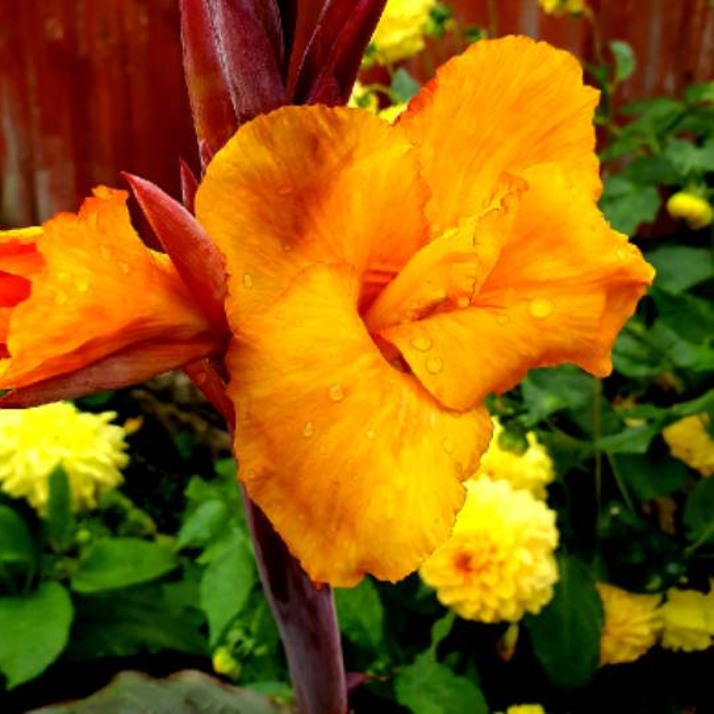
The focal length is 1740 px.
depth at the orange petal with ruffled edge at (343, 438): 17.4 inches
depth at the green leaf at (570, 627): 30.8 inches
depth at the spot at (180, 296): 18.0 inches
